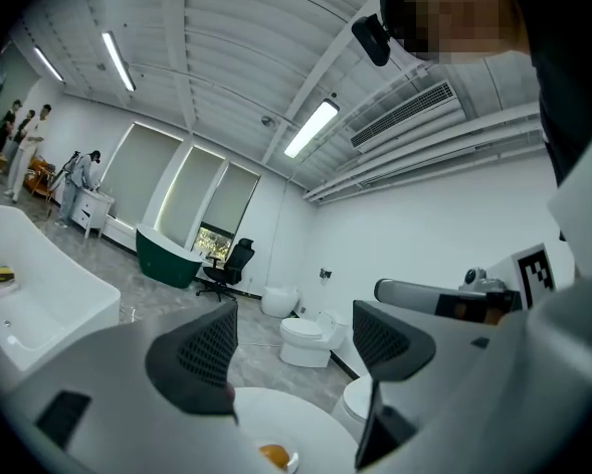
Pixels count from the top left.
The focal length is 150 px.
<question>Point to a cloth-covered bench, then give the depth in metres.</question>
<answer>not visible</answer>
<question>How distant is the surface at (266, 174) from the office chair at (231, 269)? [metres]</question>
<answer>around 2.10 m</answer>
